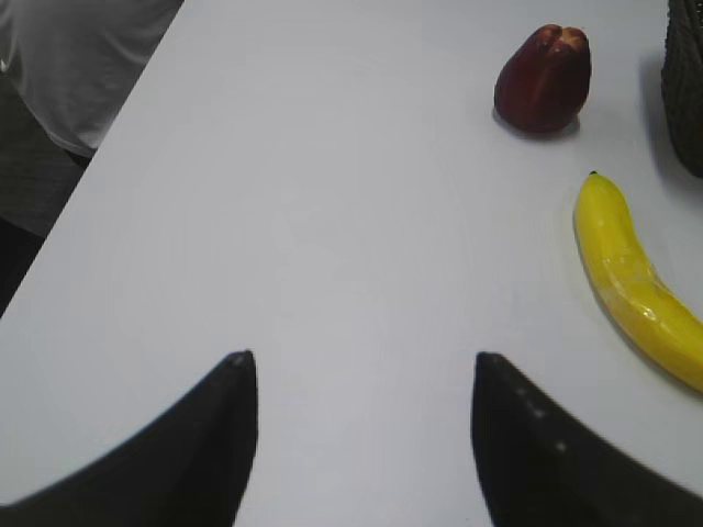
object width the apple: 62 mm
